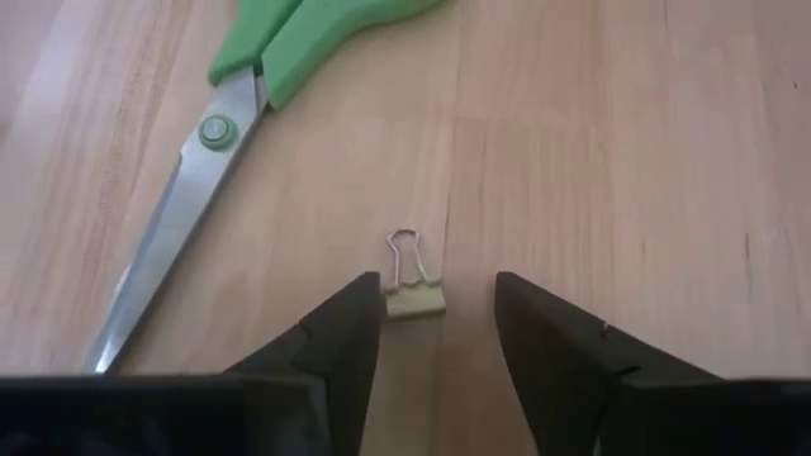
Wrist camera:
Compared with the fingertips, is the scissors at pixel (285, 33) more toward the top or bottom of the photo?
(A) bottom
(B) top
(B)
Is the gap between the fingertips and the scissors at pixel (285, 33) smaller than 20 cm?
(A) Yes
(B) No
(A)
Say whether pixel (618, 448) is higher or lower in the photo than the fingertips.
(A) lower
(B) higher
(A)
